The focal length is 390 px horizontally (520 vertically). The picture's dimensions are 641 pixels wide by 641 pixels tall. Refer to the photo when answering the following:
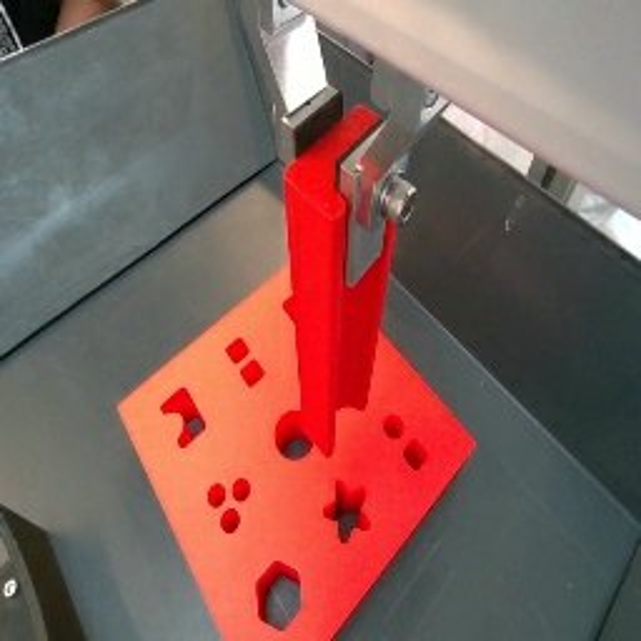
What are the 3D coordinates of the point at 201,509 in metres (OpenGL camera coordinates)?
(-0.090, -0.114, -0.313)

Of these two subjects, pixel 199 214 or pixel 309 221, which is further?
pixel 199 214

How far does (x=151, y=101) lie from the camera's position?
1.614ft

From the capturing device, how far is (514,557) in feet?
1.124

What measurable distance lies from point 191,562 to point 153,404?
112 millimetres

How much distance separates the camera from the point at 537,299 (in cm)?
36.4

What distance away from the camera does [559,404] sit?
0.376 m

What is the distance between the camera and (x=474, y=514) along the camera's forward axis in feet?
1.177

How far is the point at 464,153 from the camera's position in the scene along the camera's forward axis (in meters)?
0.378

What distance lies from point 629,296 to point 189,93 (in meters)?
0.511

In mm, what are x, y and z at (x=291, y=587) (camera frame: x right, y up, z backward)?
(-18, -167, -324)

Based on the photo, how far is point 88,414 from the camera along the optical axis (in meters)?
0.402

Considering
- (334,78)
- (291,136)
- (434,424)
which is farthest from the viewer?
(334,78)

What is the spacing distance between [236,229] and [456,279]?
0.923ft

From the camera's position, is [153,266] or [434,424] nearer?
[434,424]

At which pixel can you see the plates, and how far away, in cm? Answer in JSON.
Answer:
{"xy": [266, 482], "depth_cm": 32.2}

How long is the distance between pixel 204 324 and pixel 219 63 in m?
0.280

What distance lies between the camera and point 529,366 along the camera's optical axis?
1.274 feet
